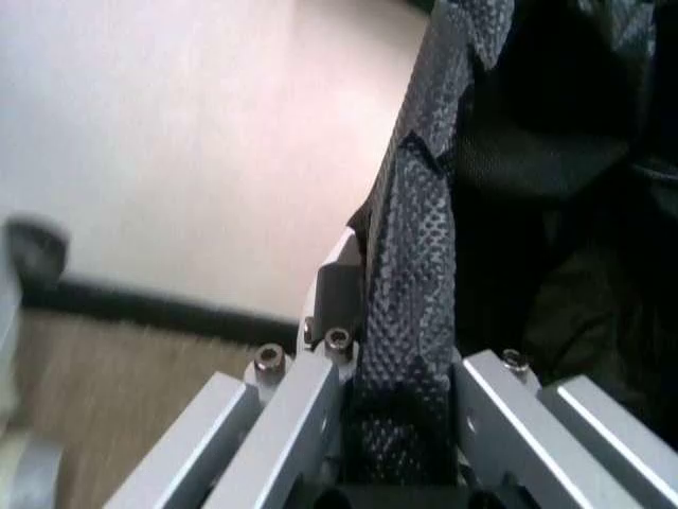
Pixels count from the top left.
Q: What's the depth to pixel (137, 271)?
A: about 443 millimetres
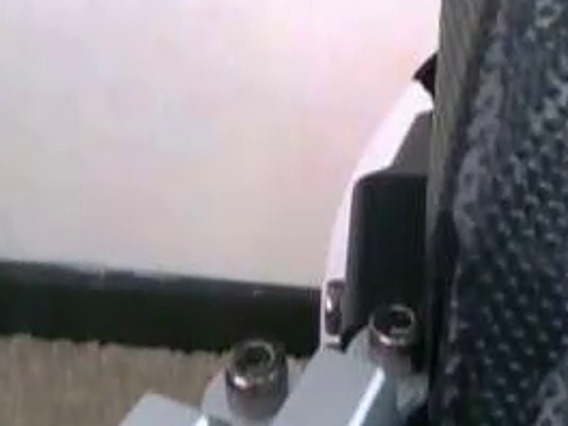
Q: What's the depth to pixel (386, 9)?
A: about 395 millimetres
